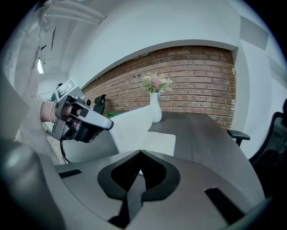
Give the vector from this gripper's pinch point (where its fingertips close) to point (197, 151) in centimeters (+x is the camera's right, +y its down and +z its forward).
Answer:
(20.7, 6.9, 7.9)

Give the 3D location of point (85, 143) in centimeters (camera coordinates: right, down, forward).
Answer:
(-29.8, 14.0, 28.4)

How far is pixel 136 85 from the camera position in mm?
802

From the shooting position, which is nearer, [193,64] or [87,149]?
[87,149]

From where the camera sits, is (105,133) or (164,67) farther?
(164,67)

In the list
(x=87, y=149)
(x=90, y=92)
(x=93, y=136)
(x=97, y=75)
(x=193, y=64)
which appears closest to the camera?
(x=93, y=136)

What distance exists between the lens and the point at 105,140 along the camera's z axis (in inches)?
12.39

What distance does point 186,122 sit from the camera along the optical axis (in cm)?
42.0

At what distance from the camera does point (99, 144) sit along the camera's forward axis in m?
0.28

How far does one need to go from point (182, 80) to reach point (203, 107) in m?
0.33

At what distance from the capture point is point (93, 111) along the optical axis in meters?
0.12

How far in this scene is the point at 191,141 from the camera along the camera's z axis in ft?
0.80

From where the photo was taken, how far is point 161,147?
233 mm

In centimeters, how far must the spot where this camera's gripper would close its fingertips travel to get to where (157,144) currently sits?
16.5

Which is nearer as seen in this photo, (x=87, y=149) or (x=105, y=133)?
(x=87, y=149)

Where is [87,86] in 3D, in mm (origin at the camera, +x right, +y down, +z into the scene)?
(-1450, -804, 1429)

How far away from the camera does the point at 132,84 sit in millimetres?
818

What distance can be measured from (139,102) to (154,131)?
22.55 inches

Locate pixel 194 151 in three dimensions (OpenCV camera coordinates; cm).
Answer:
(18.8, 12.1, 19.0)

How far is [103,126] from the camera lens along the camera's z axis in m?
0.13

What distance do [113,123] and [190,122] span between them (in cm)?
47.9

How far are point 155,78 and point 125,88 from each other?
65.3 centimetres

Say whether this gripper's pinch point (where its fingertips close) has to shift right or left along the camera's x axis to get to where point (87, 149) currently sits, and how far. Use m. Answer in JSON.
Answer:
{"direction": "left", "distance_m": 0.245}

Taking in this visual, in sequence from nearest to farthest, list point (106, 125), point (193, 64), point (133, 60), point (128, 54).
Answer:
1. point (106, 125)
2. point (193, 64)
3. point (128, 54)
4. point (133, 60)

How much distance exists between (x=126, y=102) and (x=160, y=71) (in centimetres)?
60.9

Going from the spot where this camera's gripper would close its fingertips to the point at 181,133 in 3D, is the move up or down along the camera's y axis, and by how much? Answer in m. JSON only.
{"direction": "down", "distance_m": 0.029}

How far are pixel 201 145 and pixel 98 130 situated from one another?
0.36 metres
